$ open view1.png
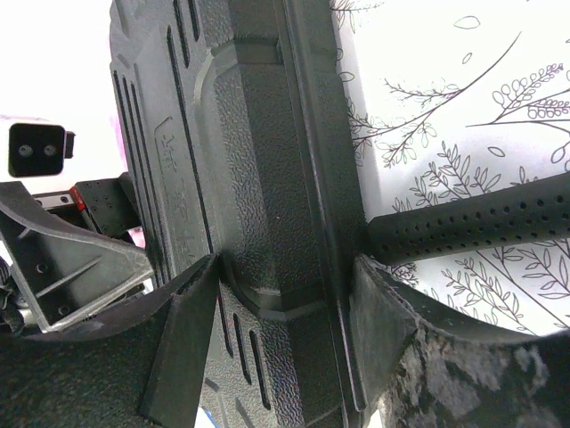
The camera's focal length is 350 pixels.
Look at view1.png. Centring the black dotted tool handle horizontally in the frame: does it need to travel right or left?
left
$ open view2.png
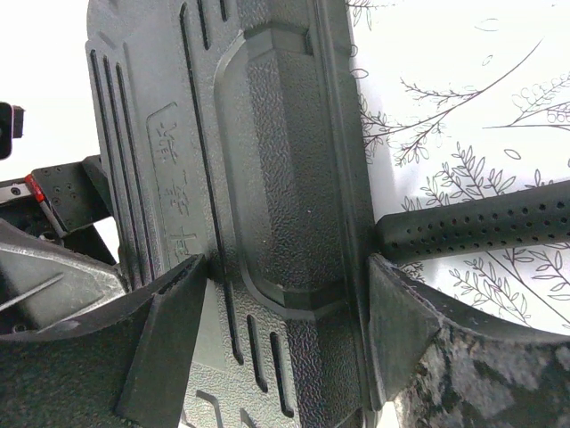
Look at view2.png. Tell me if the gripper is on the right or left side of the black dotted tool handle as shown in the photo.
left
